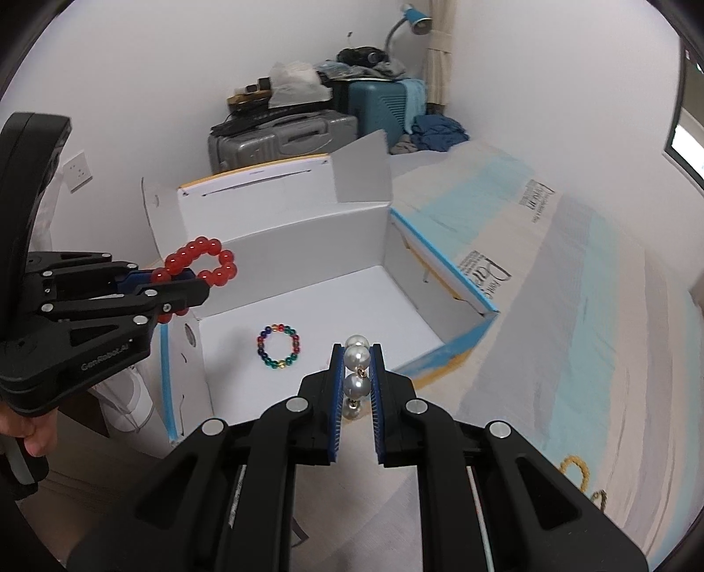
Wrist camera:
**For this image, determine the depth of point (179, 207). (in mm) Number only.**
441

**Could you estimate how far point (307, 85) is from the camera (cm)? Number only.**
63.0

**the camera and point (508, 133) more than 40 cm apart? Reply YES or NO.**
YES

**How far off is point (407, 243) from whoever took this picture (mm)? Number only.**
382

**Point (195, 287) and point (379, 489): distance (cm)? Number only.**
26.9

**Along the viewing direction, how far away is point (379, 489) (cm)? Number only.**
23.5

